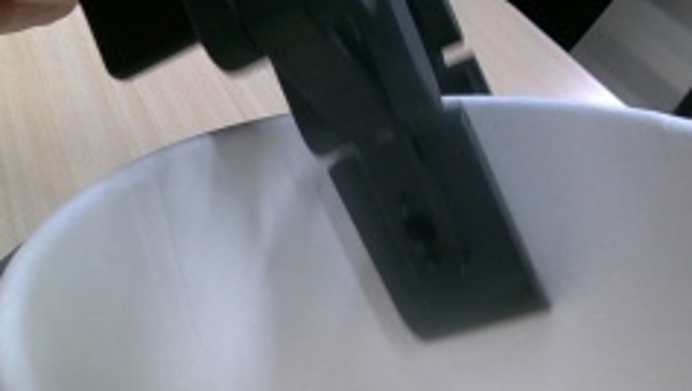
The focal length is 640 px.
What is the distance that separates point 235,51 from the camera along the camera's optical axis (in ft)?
0.27

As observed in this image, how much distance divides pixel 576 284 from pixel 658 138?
0.03 meters

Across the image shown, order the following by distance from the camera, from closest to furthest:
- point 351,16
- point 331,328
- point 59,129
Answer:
point 351,16 → point 331,328 → point 59,129

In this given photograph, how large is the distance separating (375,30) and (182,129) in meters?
0.19

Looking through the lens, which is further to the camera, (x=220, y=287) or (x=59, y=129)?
(x=59, y=129)

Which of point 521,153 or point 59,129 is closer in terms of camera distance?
point 521,153

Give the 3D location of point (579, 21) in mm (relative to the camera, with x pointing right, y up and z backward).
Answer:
(523, 390, -1410)

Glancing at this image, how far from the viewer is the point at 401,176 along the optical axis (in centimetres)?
9.6

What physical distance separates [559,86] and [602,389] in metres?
0.47

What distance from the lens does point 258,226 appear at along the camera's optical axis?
0.10 meters

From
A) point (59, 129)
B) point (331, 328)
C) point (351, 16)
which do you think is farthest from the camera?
point (59, 129)

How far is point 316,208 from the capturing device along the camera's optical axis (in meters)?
0.10

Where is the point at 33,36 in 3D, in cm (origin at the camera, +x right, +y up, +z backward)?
(-13.4, 6.8, -26.9)

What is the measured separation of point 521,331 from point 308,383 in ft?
0.11

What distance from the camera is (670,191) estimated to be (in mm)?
91

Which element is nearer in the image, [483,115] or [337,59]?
[337,59]

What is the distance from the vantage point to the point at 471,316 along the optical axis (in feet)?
0.30

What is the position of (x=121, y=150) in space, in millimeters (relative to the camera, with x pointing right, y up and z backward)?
(-85, 17, -239)

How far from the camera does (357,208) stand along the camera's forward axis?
103 mm

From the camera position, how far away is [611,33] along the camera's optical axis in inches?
63.42

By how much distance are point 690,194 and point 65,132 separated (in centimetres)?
21.1

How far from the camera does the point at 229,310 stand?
0.308ft

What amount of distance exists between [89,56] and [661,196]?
248mm
